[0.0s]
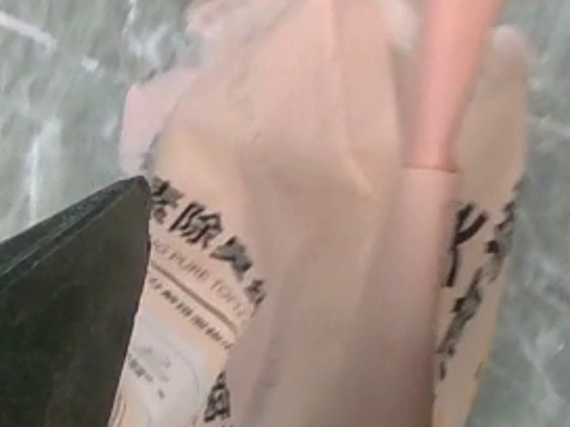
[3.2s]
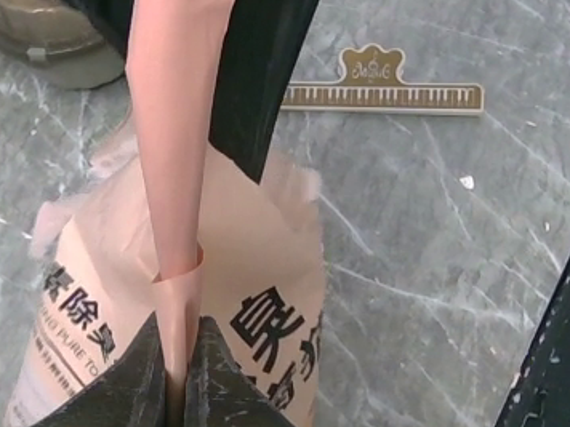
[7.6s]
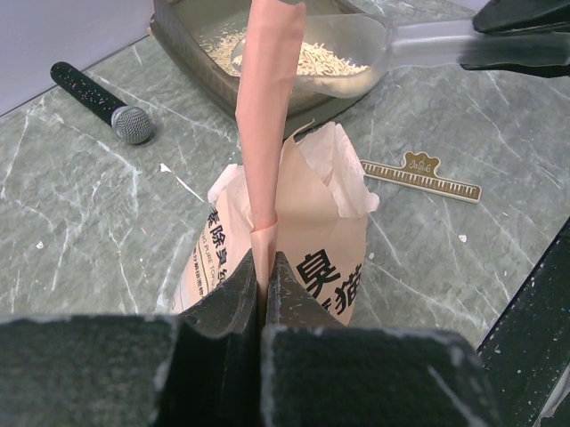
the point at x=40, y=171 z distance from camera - 49 centimeters
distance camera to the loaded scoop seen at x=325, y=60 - 25 centimeters
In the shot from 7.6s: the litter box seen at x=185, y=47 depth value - 47 centimeters
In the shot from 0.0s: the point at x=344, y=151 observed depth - 15 centimeters
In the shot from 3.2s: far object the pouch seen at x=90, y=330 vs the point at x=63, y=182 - The point at x=63, y=182
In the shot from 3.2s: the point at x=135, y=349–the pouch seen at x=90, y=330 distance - 6 centimeters
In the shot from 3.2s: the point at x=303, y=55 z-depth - 47 centimeters
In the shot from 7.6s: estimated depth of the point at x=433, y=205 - 42 centimeters
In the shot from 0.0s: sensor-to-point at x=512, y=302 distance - 39 centimeters
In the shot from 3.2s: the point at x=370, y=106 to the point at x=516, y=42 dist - 12 centimeters
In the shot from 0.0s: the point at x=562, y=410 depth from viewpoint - 38 centimeters
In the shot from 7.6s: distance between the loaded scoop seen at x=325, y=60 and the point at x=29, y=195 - 44 centimeters
